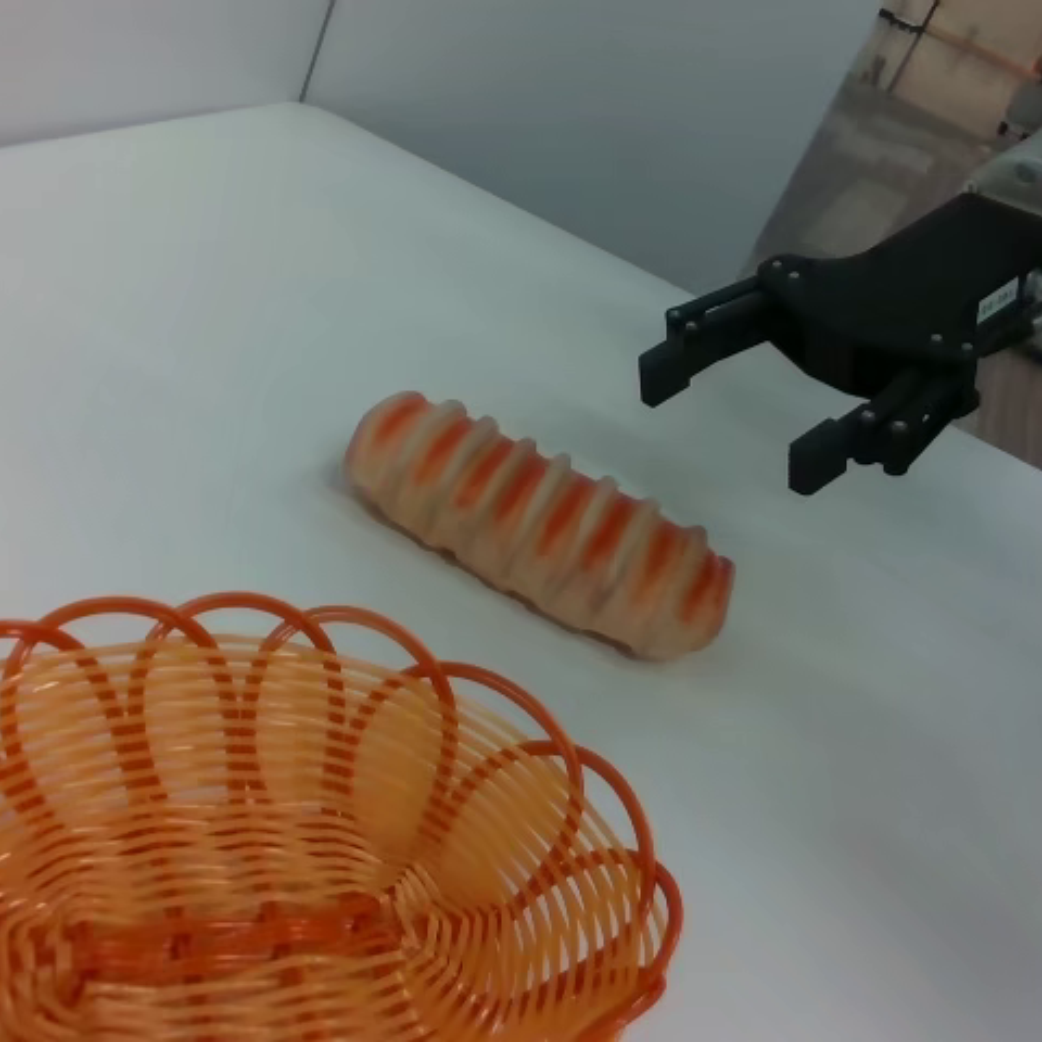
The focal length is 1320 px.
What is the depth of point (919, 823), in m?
0.422
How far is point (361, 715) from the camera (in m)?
0.329
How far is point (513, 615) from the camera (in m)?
0.439
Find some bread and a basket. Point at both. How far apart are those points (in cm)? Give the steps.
Bread: pixel (539, 524), depth ≈ 43.6 cm
Basket: pixel (608, 875), depth ≈ 30.9 cm
Offset in the image plane ≈ 8.3 cm
Depth offset = 43.6 − 30.9 = 12.7 cm
Total distance = √(offset in the image plane² + depth offset²) = √(8.3² + 12.7²) = 15.2 cm
